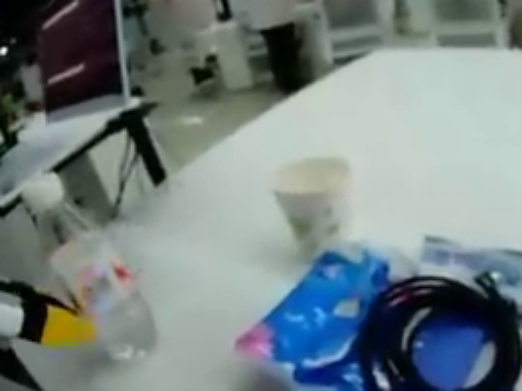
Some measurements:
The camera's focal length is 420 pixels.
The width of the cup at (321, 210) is 0.059m.
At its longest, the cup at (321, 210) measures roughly 0.092m.
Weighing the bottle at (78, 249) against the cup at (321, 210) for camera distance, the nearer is the bottle.
